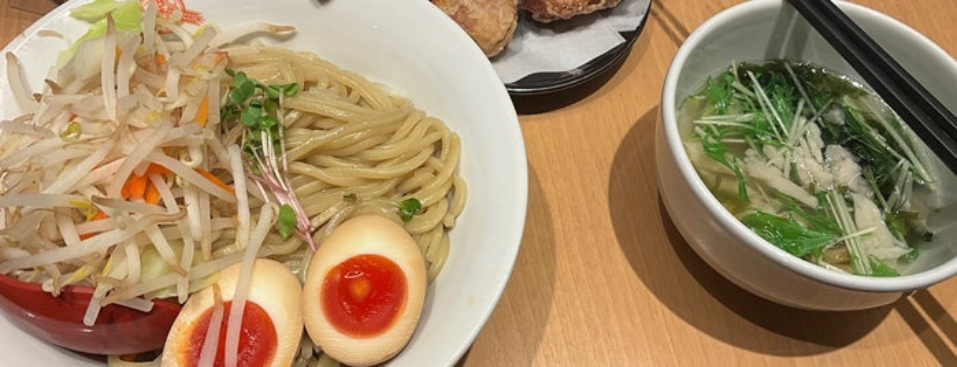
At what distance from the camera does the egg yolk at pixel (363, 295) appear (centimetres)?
Approximately 35.6 centimetres.

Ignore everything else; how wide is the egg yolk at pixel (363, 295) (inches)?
Somewhere near 1.3 inches.

